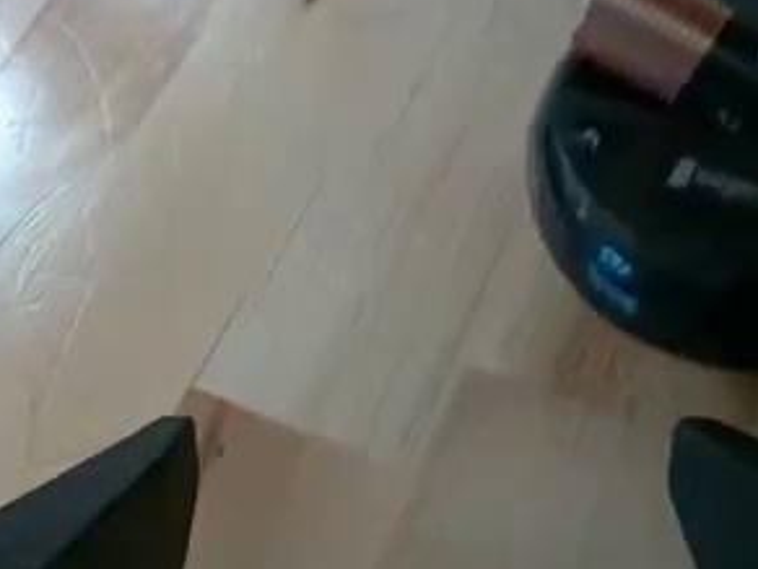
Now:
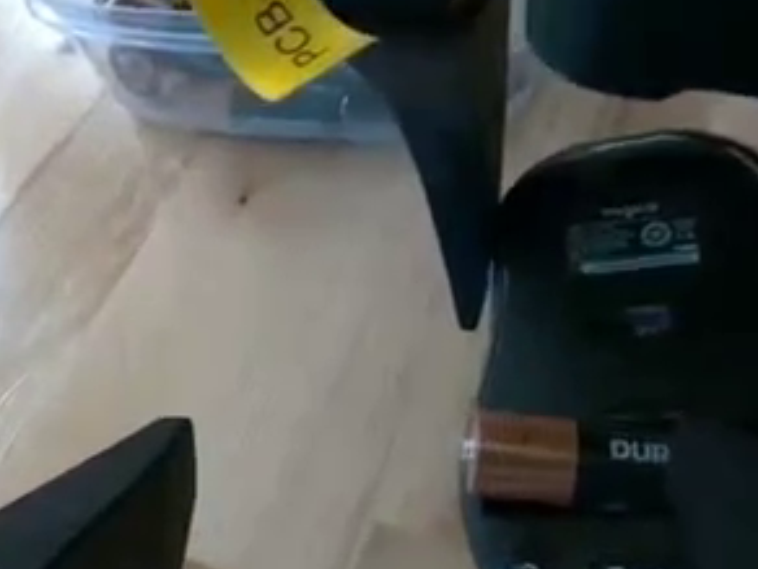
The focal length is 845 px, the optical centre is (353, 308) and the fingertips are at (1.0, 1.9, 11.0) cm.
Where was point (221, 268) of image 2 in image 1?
[283, 74]
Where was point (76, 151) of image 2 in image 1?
out of view
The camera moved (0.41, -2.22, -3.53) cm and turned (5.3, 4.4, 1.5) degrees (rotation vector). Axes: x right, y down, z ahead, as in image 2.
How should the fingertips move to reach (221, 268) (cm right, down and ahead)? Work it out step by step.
Match in image 1: (283, 74)
Lens distortion: small
Corrected for the turn = (283, 74) rotated by (-5.3, -4.4, -1.5) degrees = (214, 157)
Parallax in y = 157 - 268 = -111 px
Pixels from centre = 157 - 308 = -151 px
Depth = (focal length × move down - pixels from centre × move ahead) / parallax = (845 × (-2.22) - (-151) × (-3.53)) / (-111) = (-1875.9 - 533.03) / (-111) = -2408.93 / (-111) = 21.7 cm
Right of the camera = (x - centre x) × depth / focal length = (221 - 353) × 21.7 / 845 = -3.4 cm
Down from the camera = (y - centre y) × depth / focal length = (268 - 308) × 21.7 / 845 = -1.0 cm
Offset = (right, down, depth) - fingertips = (-3.4, -1.0, 21.7) - (1.0, 1.9, 11.0) = (-4.4, -2.9, 10.7) cm
Is that point where the fingertips would close? no
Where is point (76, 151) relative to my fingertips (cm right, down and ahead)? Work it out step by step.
Match in image 1: out of view, so can't triangulate
Estimated depth ≈ 24.9 cm
Right of the camera = (x - centre x) × depth / focal length = (76 - 353) × 24.9 / 845 = -8.2 cm
Down from the camera = (y - centre y) × depth / focal length = (151 - 308) × 24.9 / 845 = -4.6 cm
Offset = (right, down, depth) - fingertips = (-8.2, -4.6, 24.9) - (1.0, 1.9, 11.0) = (-9.2, -6.5, 13.9) cm
Is that point where the fingertips would close? no
